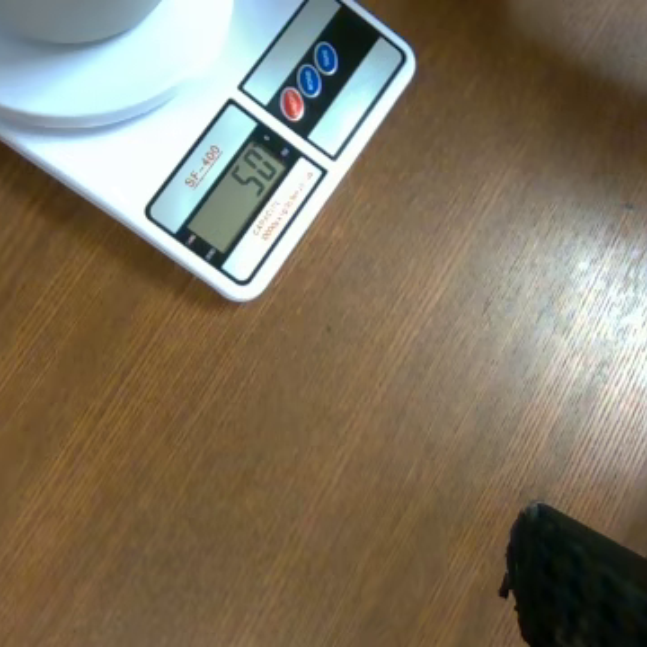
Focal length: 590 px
Question: How far across, left or right, is the display at column 256, row 171 from the jaws?
Answer: 0.4 cm to the right

Question: If the end effector should aim straight at the scale at column 200, row 119, what in-plane move is needed?
Answer: 2.1 cm to the left, then 3.9 cm up

Question: How far is the scale at column 200, row 119 in front of your fingers, counting only the direction they point?
Answer: 20.5 cm

Question: In the gripper frame, how far must I translate up or down so I'm aligned with the display at column 256, row 171?
Answer: 1.8 cm up

Question: What is the remaining forward travel for the fingers to reach the display at column 256, row 171?
Answer: 19.7 cm

